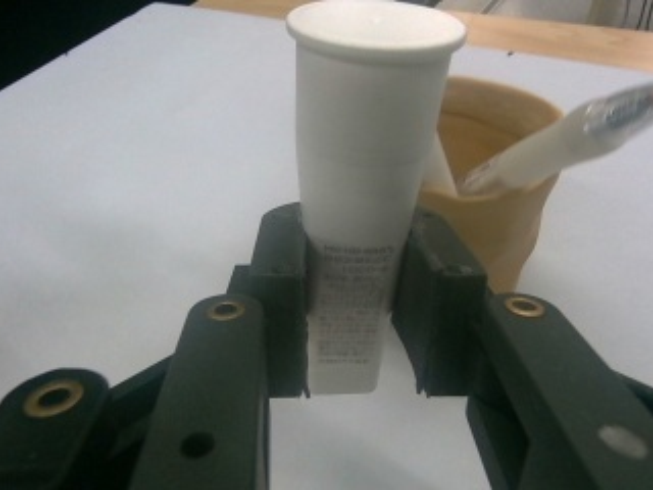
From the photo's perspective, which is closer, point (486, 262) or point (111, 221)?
point (486, 262)

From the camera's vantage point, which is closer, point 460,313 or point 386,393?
point 460,313

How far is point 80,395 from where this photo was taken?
0.188 ft

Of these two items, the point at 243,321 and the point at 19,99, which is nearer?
the point at 243,321

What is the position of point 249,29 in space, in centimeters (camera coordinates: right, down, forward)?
(-7.3, -20.4, 41.7)

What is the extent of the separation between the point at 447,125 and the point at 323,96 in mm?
131

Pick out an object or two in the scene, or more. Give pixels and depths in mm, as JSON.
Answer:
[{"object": "white tube", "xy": [366, 174], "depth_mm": 76}]

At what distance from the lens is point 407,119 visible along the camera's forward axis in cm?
7.2

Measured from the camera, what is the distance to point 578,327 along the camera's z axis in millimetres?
184

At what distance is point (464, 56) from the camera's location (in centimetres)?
33.2

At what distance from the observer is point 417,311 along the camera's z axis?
3.38 inches

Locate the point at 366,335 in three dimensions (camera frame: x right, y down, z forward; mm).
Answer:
(9, 20, 100)

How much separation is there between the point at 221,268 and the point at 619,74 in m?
0.283

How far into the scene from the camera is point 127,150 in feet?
1.030

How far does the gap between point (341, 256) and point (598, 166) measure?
0.705 feet

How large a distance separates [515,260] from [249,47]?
323 millimetres

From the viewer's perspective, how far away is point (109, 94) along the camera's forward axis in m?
0.371

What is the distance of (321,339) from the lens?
0.099m
